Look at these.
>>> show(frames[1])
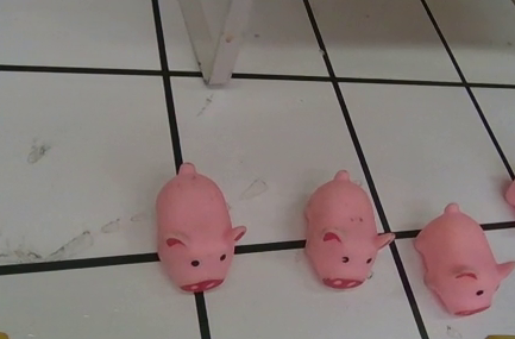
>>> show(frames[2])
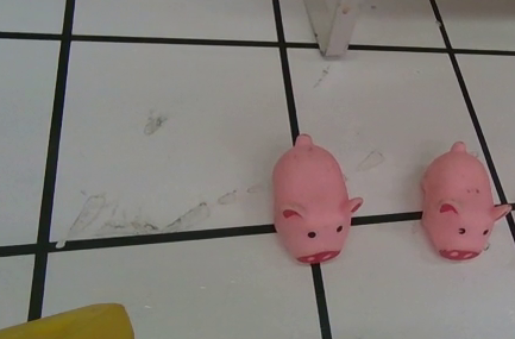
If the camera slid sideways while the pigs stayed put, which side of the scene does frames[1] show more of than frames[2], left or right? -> Right.
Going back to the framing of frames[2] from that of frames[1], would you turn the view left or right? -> Left.
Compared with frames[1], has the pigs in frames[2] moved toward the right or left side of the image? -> Right.
